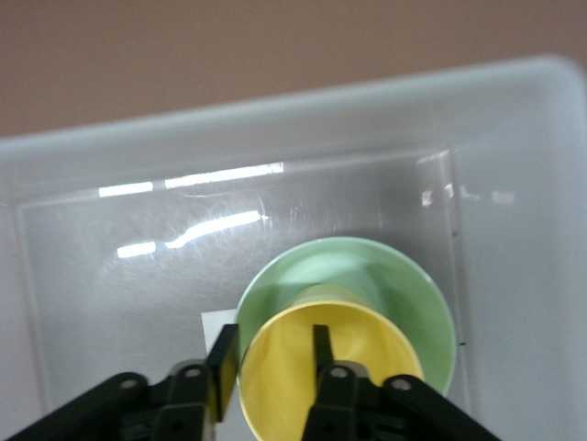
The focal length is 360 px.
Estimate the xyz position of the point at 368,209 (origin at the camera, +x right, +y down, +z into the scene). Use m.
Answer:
(0.046, -0.009, 0.230)

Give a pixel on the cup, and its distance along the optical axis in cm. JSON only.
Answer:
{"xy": [375, 355], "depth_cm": 18.8}

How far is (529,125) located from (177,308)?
229 mm

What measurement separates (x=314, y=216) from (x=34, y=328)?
8.14 inches

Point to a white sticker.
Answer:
[216, 327]

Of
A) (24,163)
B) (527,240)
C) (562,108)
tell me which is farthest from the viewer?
(527,240)

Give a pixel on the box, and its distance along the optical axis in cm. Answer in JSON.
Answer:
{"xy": [275, 120], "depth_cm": 17.9}

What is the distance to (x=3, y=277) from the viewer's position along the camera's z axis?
0.765ft

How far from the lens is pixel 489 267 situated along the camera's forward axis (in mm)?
227

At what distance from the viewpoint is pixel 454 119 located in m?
0.189

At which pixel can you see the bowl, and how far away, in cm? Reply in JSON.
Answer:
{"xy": [367, 266], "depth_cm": 20.4}

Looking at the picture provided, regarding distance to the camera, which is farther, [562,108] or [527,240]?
[527,240]

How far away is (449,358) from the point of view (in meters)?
0.184

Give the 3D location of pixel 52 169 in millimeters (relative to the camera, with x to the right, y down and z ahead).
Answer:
(-140, -32, 203)

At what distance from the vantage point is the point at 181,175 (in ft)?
0.762

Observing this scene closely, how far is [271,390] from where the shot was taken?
0.165 m

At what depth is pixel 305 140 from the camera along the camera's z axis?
211 millimetres

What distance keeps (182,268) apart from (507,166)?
0.211 meters

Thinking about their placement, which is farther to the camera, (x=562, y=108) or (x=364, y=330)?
(x=364, y=330)

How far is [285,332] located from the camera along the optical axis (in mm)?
197

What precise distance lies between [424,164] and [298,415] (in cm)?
16.3
